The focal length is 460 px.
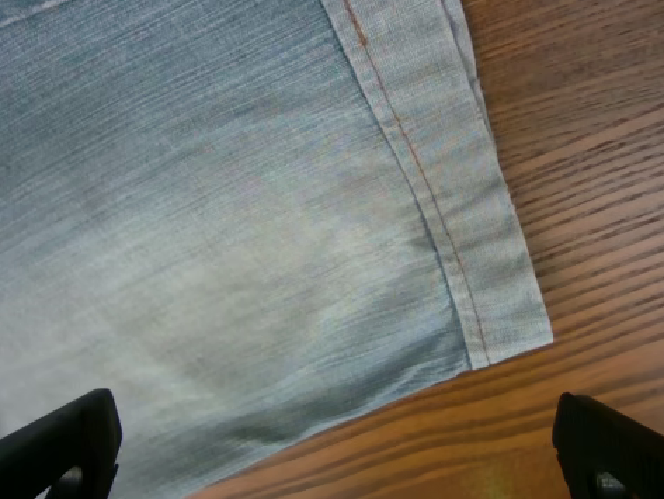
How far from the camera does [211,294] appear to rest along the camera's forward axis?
19.2cm

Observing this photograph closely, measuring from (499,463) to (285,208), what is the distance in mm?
176

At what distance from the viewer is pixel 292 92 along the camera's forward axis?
0.158 metres

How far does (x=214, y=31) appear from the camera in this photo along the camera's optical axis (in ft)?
0.492

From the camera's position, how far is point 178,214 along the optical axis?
176 millimetres

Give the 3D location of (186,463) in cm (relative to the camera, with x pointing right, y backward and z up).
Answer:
(-7.4, -23.2, -10.8)

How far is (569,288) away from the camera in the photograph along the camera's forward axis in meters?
0.191

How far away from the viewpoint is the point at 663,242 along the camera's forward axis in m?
0.182

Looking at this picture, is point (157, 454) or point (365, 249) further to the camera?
point (157, 454)

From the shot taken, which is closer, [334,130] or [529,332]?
[334,130]

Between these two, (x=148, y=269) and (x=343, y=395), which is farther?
(x=343, y=395)

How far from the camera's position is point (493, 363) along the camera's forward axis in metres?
0.207

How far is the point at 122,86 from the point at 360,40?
82mm

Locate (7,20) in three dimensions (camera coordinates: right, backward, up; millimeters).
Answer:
(-104, -149, 74)

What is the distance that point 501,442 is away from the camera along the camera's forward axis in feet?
0.750

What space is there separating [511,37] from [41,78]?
0.160 metres

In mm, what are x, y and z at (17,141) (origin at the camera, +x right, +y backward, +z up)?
(-112, -165, 39)

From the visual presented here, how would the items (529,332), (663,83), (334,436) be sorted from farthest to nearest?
(334,436) → (529,332) → (663,83)

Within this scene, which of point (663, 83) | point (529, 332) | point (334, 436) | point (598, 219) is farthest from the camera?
point (334, 436)

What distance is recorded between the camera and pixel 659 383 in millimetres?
213

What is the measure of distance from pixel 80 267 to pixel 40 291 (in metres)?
0.022

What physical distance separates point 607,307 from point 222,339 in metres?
0.169

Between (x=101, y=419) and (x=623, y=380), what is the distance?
0.223 m
